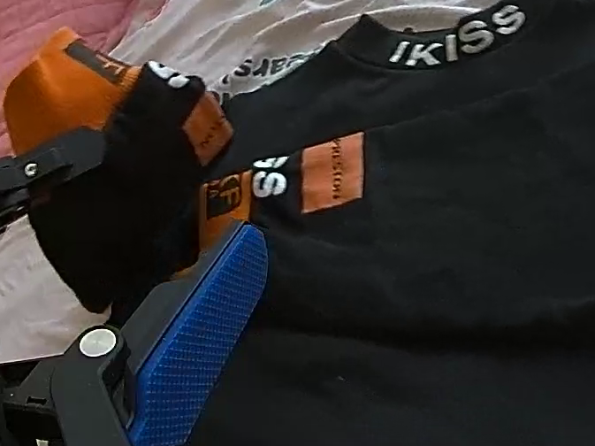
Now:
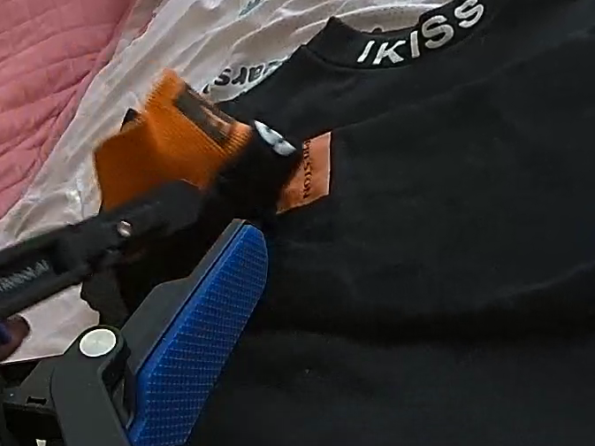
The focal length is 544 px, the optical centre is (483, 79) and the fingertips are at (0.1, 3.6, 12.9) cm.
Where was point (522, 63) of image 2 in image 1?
[567, 75]
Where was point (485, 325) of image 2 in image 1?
[531, 337]
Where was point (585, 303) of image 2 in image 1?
out of view
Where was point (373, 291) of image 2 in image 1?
[412, 298]
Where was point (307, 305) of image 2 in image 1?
[341, 310]
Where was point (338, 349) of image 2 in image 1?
[373, 355]
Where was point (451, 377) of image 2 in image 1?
[494, 387]
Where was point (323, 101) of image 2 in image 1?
[353, 100]
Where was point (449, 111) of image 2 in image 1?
[489, 119]
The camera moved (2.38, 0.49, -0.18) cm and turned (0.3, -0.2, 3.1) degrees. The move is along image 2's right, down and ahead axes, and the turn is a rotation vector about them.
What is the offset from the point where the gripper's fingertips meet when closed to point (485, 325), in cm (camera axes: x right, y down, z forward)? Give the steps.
Same point in image 1: (531, 337)
Lens distortion: too large to triangulate
Depth by eye ≈ 19.7 cm
Right of the camera ≈ 0.1 cm
Down from the camera ≈ 9.6 cm
Offset = (right, down, depth) − fingertips = (0.1, 9.6, 19.7) − (0.1, 3.6, 12.9) = (0.0, 6.0, 6.8) cm
Between the fingers? no
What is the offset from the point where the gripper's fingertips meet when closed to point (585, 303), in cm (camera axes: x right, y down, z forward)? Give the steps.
Same point in image 1: out of view, so can't triangulate
Depth by eye ≈ 18.7 cm
Right of the camera ≈ 3.8 cm
Down from the camera ≈ 8.3 cm
Offset = (right, down, depth) − fingertips = (3.8, 8.3, 18.7) − (0.1, 3.6, 12.9) = (3.7, 4.7, 5.8) cm
Between the fingers? no
